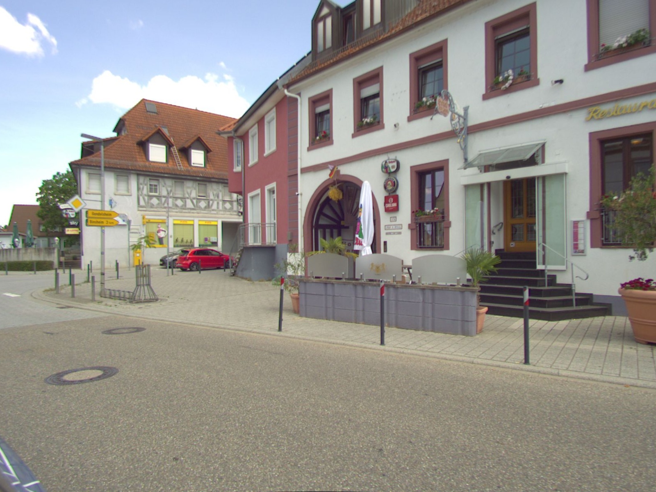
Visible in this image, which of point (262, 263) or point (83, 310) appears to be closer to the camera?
point (83, 310)

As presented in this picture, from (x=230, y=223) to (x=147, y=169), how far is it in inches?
333

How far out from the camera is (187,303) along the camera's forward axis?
37.2 feet

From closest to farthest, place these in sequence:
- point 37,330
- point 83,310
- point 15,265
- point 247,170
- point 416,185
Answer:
point 37,330, point 83,310, point 416,185, point 247,170, point 15,265

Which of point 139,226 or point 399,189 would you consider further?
point 139,226

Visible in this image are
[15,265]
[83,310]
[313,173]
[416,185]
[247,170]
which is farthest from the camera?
[15,265]

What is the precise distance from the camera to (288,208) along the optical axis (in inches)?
642

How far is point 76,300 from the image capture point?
41.2 feet

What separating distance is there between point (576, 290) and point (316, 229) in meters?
9.17

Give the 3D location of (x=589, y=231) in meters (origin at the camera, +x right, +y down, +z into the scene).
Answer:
(5.74, -0.32, 9.06)

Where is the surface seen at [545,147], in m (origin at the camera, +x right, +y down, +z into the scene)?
(5.10, -2.24, 9.67)

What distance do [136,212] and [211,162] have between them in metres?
8.36

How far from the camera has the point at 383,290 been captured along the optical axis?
7844 mm

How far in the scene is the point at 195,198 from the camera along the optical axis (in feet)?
113

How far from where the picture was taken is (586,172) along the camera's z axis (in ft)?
29.9

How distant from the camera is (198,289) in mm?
14706

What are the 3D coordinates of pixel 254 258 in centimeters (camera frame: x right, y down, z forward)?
(-313, 50, 1736)

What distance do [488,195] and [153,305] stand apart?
30.5 feet

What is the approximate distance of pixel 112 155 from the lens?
31444 millimetres

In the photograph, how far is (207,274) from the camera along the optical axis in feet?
72.5

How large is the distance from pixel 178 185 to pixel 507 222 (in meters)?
28.9

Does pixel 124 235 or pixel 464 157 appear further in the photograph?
pixel 124 235

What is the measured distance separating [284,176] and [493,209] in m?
8.75
